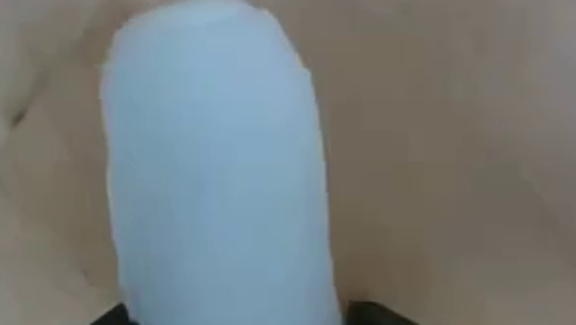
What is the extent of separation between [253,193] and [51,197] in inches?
1.82

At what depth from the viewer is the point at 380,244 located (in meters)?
0.109

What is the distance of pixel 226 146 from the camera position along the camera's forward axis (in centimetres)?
9.0

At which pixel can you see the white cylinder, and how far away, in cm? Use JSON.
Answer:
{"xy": [226, 232], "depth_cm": 9.1}

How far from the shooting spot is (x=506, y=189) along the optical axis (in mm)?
105

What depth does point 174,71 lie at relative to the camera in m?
0.090

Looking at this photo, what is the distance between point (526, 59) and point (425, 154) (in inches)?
0.78

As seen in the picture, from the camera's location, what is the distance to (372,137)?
106 mm

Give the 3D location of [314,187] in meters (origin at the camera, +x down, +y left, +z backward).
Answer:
(0.004, -0.004, -0.100)

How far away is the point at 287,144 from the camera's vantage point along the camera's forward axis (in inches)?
3.71

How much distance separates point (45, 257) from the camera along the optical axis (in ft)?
0.385

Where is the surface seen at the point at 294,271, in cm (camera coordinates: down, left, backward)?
(1.7, -0.1, -9.5)

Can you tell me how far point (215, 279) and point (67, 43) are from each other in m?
0.051

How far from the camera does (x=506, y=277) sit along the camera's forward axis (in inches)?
4.22

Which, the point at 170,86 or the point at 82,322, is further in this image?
the point at 82,322
